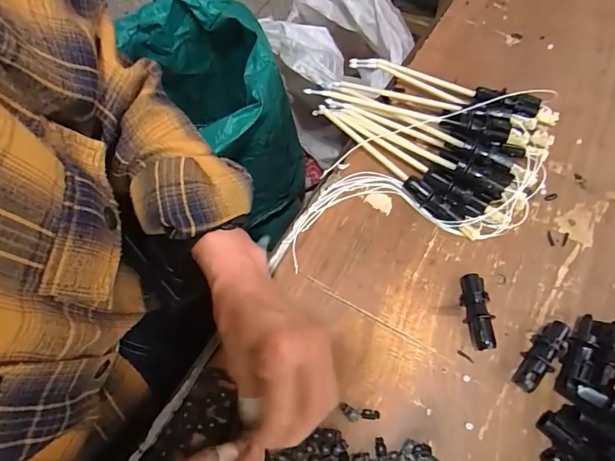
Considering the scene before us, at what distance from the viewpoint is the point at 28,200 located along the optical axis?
215 millimetres

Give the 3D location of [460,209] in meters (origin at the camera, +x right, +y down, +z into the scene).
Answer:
(0.154, -0.021, 0.428)

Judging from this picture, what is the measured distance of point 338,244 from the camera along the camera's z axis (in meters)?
0.42

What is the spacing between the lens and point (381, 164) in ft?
1.45

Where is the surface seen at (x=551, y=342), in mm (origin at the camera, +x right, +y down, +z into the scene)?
(208, 96, 364)

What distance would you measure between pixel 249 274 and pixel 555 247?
0.31 m

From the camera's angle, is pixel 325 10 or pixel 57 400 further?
pixel 325 10

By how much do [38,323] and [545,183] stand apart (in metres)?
0.45

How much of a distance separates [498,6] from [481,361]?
0.43 metres

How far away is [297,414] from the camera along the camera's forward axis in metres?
0.26

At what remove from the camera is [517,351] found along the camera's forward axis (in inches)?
15.09

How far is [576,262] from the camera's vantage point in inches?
16.20

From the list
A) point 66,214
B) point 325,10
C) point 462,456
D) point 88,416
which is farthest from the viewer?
point 325,10

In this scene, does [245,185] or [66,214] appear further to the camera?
[245,185]

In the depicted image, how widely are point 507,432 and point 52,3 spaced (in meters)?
0.46

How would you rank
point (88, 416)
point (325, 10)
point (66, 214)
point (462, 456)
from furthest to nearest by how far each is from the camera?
point (325, 10), point (462, 456), point (88, 416), point (66, 214)

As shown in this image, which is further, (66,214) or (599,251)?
(599,251)

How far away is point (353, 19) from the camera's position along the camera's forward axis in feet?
2.30

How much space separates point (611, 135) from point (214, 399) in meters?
0.48

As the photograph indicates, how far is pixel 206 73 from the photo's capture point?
903 millimetres

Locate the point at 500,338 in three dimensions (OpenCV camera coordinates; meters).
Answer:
(0.176, 0.099, 0.387)

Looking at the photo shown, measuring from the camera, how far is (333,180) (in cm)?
43.8

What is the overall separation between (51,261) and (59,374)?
7.2cm
